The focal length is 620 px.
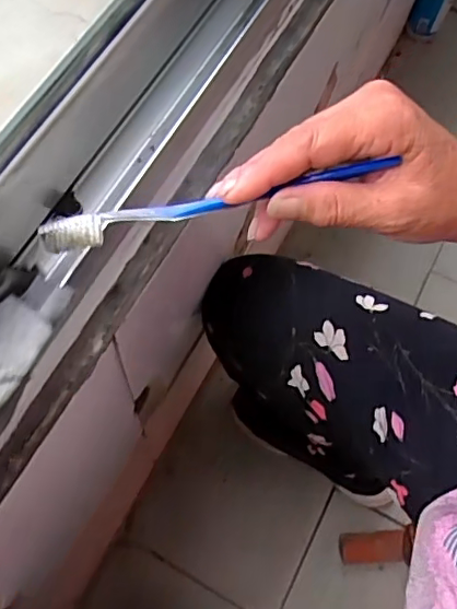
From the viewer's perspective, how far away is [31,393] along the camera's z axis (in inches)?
13.58

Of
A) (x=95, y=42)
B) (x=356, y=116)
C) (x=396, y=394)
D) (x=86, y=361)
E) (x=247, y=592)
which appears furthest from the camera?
(x=247, y=592)

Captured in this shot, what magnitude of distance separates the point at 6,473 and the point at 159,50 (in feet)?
0.91

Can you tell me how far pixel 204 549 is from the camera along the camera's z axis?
87.3 cm

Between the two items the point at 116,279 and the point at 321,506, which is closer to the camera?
the point at 116,279

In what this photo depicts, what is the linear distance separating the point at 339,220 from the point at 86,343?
0.16m

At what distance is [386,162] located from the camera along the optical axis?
0.939ft

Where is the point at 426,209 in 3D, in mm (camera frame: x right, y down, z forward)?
(94, -45, 292)

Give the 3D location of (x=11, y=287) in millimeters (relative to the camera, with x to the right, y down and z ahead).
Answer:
(-115, -10, 325)

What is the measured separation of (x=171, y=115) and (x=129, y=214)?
0.11 m

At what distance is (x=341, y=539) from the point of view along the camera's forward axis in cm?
88.8

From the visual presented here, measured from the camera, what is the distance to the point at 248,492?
90.3 centimetres

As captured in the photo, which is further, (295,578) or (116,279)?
(295,578)

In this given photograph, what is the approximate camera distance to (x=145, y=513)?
873 mm

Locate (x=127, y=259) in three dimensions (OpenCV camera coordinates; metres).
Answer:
(-0.062, -0.028, 0.374)

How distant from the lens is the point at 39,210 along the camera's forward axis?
0.36 meters

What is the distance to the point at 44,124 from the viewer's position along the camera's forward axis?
11.74 inches

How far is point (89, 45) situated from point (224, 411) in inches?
27.25

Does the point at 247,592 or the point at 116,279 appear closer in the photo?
the point at 116,279

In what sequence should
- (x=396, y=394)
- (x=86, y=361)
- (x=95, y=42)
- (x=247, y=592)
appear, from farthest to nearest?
(x=247, y=592) → (x=396, y=394) → (x=86, y=361) → (x=95, y=42)

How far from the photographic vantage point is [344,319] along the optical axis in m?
0.53

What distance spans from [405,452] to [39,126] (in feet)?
1.27

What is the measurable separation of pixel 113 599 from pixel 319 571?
280mm
